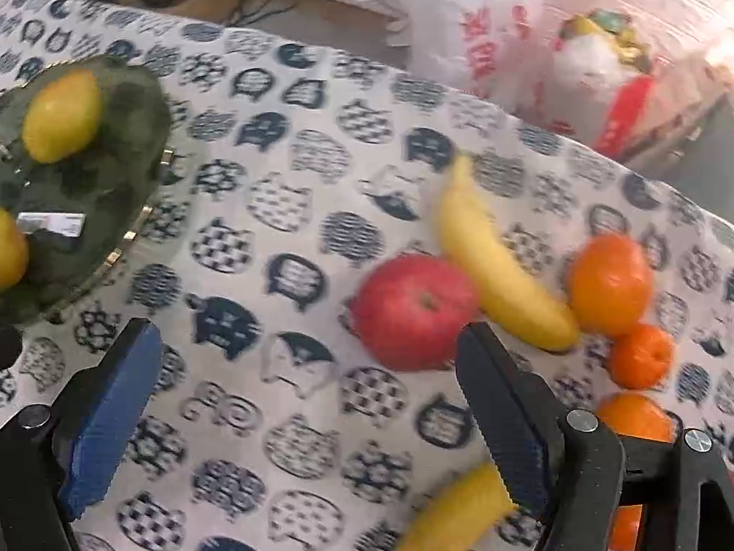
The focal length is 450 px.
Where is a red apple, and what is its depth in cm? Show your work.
Pixel: (408, 313)
Edge pixels: (381, 364), (446, 260)
Span in pixels = sqrt((446 - 381)**2 + (364 - 260)**2) = 123 px
True span ~ 6.7 cm
Depth = focal length * true span / span in pixels = 450 * 6.7 / 123 = 24.5 cm
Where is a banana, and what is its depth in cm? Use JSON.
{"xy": [514, 300], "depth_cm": 25.4}
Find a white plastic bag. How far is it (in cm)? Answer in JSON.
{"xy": [470, 10], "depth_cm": 62.2}
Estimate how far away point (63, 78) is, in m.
0.336
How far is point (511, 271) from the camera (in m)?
0.259
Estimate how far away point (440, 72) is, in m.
0.685
